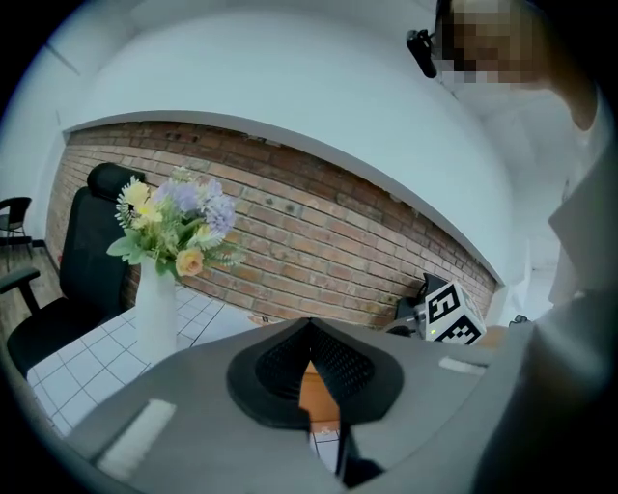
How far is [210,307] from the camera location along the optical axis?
0.46 meters

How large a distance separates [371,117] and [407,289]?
0.84 meters

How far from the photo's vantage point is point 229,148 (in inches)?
19.61

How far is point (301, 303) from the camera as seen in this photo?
579mm

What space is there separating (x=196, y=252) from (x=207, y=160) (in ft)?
1.80

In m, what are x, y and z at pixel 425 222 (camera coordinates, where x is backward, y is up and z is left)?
(-0.671, 0.133, -0.646)

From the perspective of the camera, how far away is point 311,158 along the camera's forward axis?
21.79 inches

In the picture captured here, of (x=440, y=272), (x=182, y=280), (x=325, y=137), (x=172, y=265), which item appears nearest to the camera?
(x=172, y=265)

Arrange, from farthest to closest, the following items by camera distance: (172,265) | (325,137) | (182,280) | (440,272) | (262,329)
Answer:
(440,272) > (182,280) > (325,137) > (172,265) > (262,329)

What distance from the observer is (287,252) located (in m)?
0.56

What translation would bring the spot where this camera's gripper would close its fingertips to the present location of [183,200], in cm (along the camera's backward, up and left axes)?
(-6.1, 12.2, 19.0)

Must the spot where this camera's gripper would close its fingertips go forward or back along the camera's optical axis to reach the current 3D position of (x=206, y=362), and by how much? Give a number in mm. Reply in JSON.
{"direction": "back", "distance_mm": 64}

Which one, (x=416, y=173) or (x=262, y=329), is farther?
(x=416, y=173)

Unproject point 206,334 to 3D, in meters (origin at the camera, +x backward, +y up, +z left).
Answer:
(-0.331, -0.252, 0.291)

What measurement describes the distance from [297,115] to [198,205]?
0.47m

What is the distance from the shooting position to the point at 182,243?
18.6 cm

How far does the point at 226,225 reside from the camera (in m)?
0.19

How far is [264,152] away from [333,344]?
65.7cm

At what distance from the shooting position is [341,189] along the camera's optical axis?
0.58 metres

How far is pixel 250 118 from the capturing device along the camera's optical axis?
1.240 ft

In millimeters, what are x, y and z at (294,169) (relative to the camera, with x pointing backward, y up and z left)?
(-547, 312, 52)

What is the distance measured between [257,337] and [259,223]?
0.51m

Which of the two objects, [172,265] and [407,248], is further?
[407,248]

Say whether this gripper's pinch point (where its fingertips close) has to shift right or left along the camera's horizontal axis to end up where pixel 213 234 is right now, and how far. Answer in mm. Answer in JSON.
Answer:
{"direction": "left", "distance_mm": 135}

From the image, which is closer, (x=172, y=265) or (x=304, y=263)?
(x=172, y=265)

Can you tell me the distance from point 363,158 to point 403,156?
0.21m

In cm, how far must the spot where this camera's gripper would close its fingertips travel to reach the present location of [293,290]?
48.2
